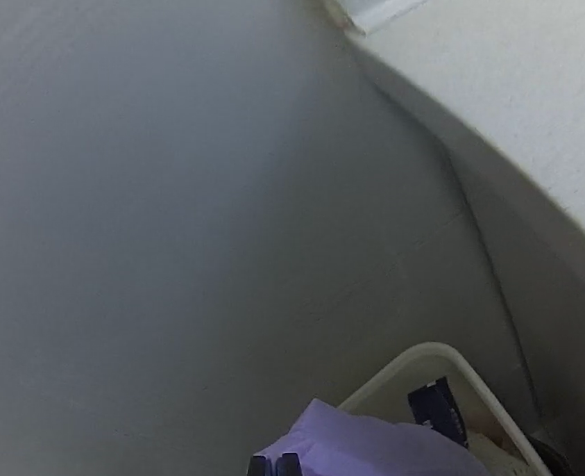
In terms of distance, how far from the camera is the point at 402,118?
326mm

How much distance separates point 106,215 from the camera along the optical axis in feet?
0.998

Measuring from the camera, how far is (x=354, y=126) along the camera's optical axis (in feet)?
1.053

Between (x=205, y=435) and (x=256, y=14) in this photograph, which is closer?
(x=256, y=14)

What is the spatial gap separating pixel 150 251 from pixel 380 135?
0.166 meters

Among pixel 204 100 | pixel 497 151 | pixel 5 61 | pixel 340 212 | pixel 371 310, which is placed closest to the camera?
pixel 497 151

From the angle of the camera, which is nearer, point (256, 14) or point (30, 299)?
point (256, 14)

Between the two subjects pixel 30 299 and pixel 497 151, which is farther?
pixel 30 299

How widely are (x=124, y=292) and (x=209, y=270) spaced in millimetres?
61

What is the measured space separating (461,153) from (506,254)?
176 mm

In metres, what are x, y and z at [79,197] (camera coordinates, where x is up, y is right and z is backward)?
(0.028, -0.125, -0.291)

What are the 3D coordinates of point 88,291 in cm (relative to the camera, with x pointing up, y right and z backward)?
(-3.2, -13.8, -33.2)

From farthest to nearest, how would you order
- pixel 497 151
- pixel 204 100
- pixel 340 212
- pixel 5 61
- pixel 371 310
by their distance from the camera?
pixel 371 310, pixel 340 212, pixel 204 100, pixel 5 61, pixel 497 151

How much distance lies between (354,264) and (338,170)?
0.085m

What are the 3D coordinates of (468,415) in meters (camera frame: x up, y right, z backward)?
(-0.163, 0.170, -0.454)

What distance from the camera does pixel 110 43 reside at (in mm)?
246

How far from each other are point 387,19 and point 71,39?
0.160 meters

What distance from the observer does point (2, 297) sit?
0.310 m

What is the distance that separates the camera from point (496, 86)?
0.185m

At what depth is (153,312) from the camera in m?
0.361

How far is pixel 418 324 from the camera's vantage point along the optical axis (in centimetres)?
46.1

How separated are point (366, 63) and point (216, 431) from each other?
0.363 m

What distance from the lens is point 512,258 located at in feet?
1.137
